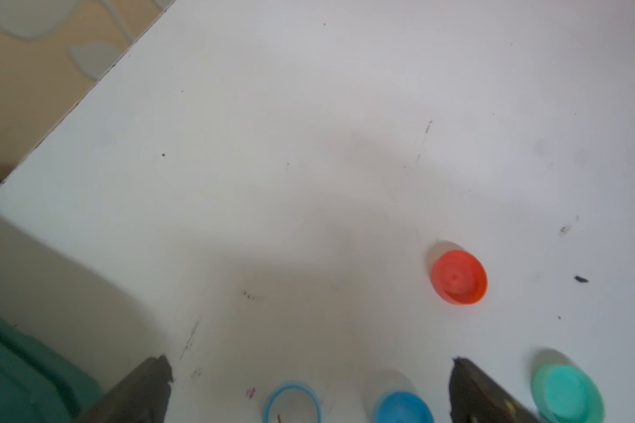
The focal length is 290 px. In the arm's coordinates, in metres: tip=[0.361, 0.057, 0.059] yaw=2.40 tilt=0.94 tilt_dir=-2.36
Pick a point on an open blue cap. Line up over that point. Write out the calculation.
Open blue cap: at (291, 420)
Where the gripper would land: (301, 368)
Offset right in the picture ≈ -0.004 m
Offset up in the picture ≈ -0.019 m
Picture right, in the arm's axes = (cos(yaw), sin(yaw)) = (cos(2.40), sin(2.40)) = (-0.737, 0.675)
Picture up, in the arm's axes = (-sin(yaw), cos(yaw)) = (-0.675, -0.737)
Move = offset right × picture right + offset up × picture up = -0.004 × (-0.737, 0.675) + (-0.019) × (-0.675, -0.737) = (0.016, 0.011) m
Goal = tip + move = (0.361, 0.057) + (0.016, 0.011) = (0.377, 0.068) m
Distance to move = √(0.016² + 0.011²) = 0.019 m
Lined up before the move (within 0.02 m)? 0.019 < 0.02, so yes
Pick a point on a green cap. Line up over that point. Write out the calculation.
Green cap: at (567, 400)
Where the gripper would land: (301, 368)
Offset right in the picture ≈ 0.125 m
Offset up in the picture ≈ -0.014 m
Picture right, in the arm's axes = (cos(yaw), sin(yaw)) = (cos(2.40), sin(2.40)) = (-0.737, 0.675)
Picture up, in the arm's axes = (-sin(yaw), cos(yaw)) = (-0.675, -0.737)
Move = offset right × picture right + offset up × picture up = 0.125 × (-0.737, 0.675) + (-0.014) × (-0.675, -0.737) = (-0.083, 0.095) m
Goal = tip + move = (0.361, 0.057) + (-0.083, 0.095) = (0.278, 0.152) m
Distance to move = √((-0.083)² + 0.095²) = 0.126 m
Lined up before the move (within 0.02 m)? 0.126 ≥ 0.02, so no
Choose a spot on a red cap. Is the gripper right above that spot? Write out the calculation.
Red cap: at (459, 278)
Where the gripper would land: (301, 368)
Offset right in the picture ≈ 0.085 m
Offset up in the picture ≈ 0.039 m
Picture right, in the arm's axes = (cos(yaw), sin(yaw)) = (cos(2.40), sin(2.40)) = (-0.737, 0.675)
Picture up, in the arm's axes = (-sin(yaw), cos(yaw)) = (-0.675, -0.737)
Move = offset right × picture right + offset up × picture up = 0.085 × (-0.737, 0.675) + 0.039 × (-0.675, -0.737) = (-0.089, 0.029) m
Goal = tip + move = (0.361, 0.057) + (-0.089, 0.029) = (0.272, 0.086) m
Distance to move = √((-0.089)² + 0.029²) = 0.094 m
Lined up (within 0.02 m)? 0.094 ≥ 0.02, so no
